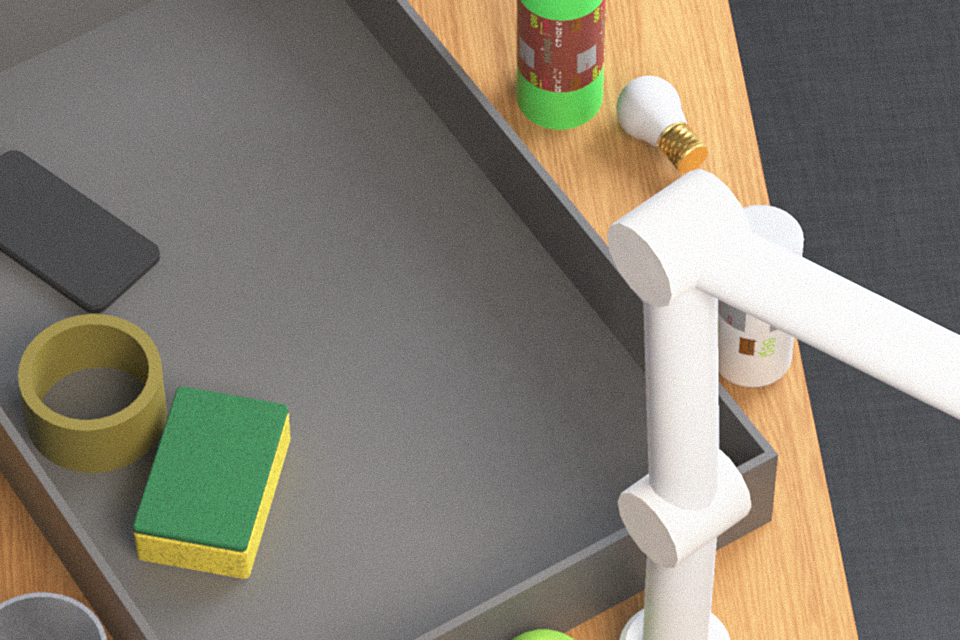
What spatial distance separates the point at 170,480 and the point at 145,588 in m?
0.070

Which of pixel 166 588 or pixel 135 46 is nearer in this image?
pixel 166 588

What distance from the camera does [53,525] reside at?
2.480 meters

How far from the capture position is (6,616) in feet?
7.870

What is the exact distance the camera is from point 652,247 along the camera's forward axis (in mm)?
2086

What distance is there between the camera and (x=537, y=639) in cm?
240.5

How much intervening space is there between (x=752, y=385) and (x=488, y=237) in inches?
8.41

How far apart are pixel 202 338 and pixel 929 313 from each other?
1261mm

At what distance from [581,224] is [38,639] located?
450mm

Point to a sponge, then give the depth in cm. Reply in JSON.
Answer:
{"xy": [212, 482], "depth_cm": 249.6}

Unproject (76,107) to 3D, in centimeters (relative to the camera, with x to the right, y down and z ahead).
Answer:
(-27.9, -14.7, 272.8)

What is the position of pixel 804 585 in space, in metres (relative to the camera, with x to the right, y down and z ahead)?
(0.205, 0.168, 2.496)

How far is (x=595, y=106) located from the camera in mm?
2718

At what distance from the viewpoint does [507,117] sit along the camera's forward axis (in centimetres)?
272.5

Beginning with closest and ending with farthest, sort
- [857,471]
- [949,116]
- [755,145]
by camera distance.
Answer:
1. [755,145]
2. [857,471]
3. [949,116]

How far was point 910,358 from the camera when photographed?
209.3 centimetres

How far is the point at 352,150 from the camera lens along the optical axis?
270.4cm
